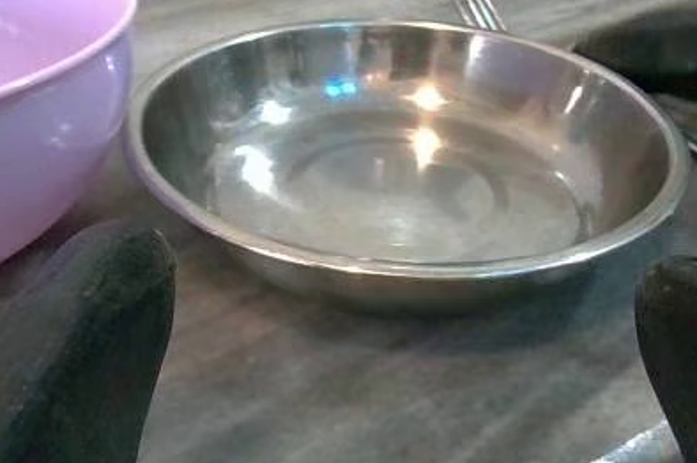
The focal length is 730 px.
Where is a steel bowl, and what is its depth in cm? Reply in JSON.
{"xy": [400, 168], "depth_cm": 24.1}
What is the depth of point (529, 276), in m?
0.161
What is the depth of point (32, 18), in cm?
22.0
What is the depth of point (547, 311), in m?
0.190
